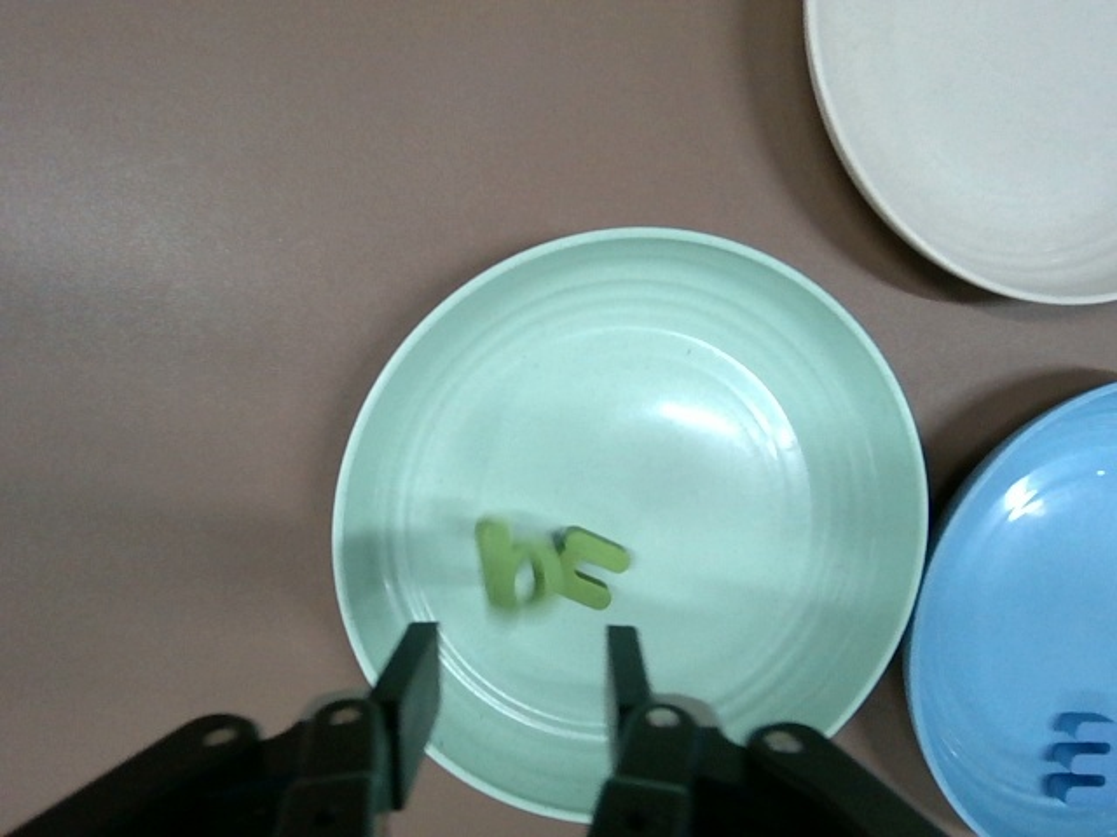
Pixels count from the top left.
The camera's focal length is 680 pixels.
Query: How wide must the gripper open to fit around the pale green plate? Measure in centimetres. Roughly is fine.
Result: Something like 19 cm.
